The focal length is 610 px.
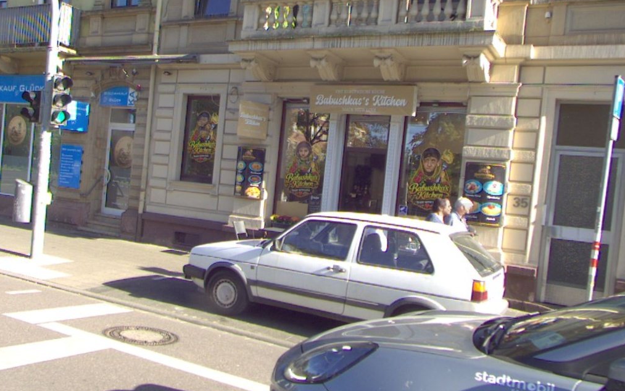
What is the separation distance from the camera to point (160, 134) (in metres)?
13.5

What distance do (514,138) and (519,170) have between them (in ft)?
1.68

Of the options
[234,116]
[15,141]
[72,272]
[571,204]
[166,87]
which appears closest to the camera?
[72,272]

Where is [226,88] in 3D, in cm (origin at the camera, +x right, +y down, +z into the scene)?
(-184, -217, 1275)

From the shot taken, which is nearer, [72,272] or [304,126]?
[72,272]

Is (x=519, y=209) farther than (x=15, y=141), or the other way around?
(x=15, y=141)

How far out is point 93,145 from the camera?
14.5m

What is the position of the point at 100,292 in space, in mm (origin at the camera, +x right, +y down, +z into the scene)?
(-2955, 1290, 8199)

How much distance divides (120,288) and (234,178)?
4.53 metres

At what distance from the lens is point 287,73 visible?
12047 millimetres

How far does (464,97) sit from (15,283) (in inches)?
301

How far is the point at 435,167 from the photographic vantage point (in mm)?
11123

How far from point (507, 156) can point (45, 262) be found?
25.7 feet

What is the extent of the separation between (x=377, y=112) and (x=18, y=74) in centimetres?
1013

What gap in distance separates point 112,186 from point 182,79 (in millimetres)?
3607

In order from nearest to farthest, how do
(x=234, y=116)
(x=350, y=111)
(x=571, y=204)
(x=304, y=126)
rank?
(x=571, y=204) → (x=350, y=111) → (x=234, y=116) → (x=304, y=126)

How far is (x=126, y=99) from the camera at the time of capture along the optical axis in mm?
14243

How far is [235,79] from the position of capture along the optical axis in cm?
1269

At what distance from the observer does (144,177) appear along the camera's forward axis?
13559mm

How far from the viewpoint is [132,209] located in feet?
45.0

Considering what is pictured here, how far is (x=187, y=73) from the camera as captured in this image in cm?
1322

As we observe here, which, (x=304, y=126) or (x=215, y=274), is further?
(x=304, y=126)

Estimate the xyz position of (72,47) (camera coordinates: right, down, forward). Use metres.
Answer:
(-5.90, -3.49, 14.49)
